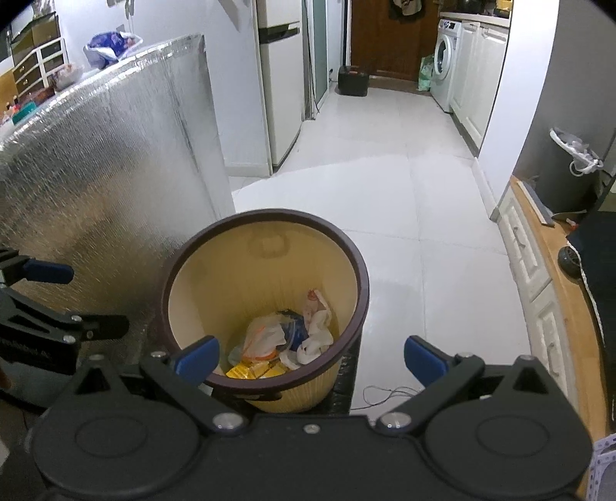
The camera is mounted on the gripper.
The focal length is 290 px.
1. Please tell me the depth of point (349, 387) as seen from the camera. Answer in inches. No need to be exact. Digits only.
19
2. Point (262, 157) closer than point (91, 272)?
no
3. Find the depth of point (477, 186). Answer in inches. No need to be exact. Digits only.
51
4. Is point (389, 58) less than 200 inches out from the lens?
yes
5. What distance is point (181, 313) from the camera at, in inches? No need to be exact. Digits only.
13
